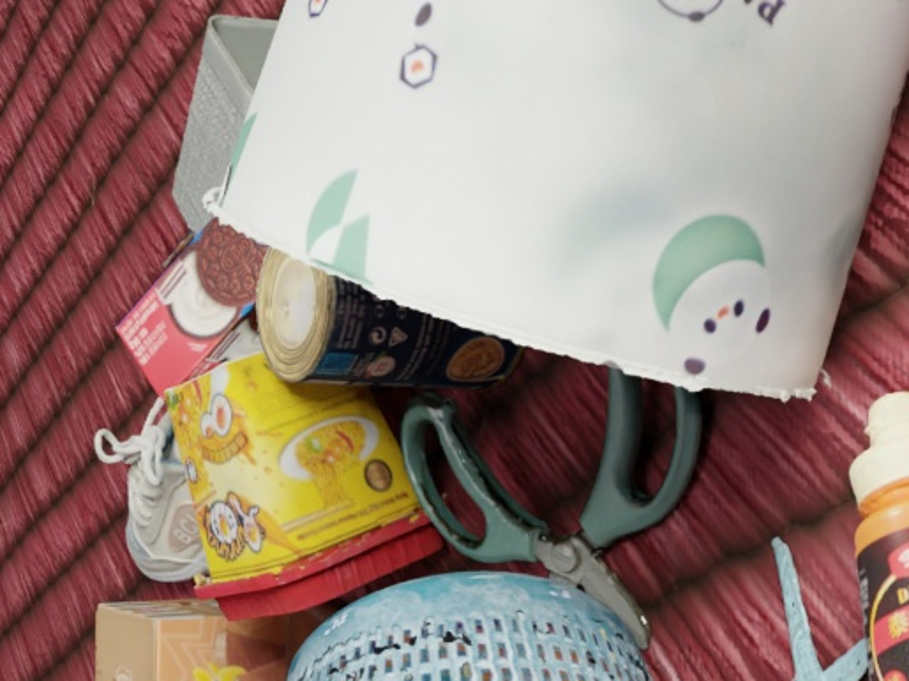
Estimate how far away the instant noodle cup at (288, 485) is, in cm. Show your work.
Endpoints: (228, 361), (333, 598)
Physical size: about 13.1 cm
Size in the image = sqrt((333 - 228)^2 + (598 - 361)^2) = 259 px
Focal length: about 1620 px
Distance from the camera = focal length * physical size / size in the image = 1620 * 13.1 / 259 = 81.9 cm
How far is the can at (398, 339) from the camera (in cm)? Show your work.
Endpoints: (257, 282), (505, 378)
Physical size: about 12.5 cm
Size in the image = sqrt((505 - 257)^2 + (378 - 282)^2) = 266 px
Distance from the camera = focal length * physical size / size in the image = 1620 * 12.5 / 266 = 76.1 cm
